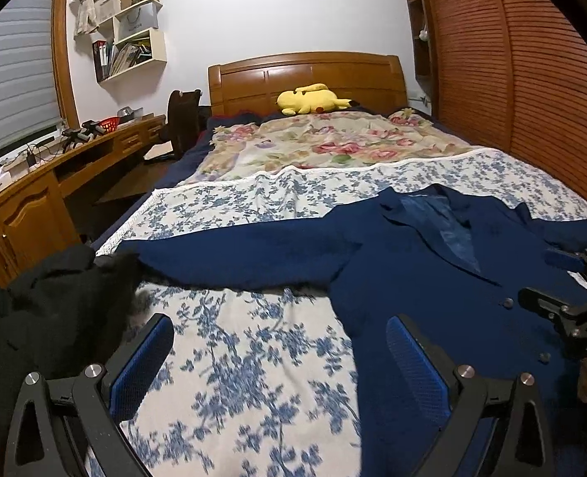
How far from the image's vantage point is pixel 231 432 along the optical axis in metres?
0.17

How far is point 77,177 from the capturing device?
31.90 inches

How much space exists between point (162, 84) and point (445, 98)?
2.00m

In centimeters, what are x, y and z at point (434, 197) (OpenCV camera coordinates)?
(30.7, -8.9, 49.2)

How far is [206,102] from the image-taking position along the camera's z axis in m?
1.62

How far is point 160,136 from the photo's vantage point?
1.51 m

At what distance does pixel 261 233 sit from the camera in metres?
0.40

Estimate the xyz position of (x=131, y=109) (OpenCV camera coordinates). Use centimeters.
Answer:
(-129.5, -107.1, 158.2)

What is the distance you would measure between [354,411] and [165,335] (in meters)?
0.17

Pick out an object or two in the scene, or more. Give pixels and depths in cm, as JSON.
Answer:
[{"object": "bed", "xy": [244, 365], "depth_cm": 23.7}]

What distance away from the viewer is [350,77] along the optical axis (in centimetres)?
152.2

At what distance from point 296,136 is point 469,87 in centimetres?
102.8

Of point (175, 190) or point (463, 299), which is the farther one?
point (175, 190)

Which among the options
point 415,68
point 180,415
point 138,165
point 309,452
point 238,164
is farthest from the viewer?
point 415,68

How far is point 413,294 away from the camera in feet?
0.90

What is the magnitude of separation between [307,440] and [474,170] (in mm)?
809

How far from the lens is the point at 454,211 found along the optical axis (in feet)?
1.45

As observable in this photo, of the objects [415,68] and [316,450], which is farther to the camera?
[415,68]
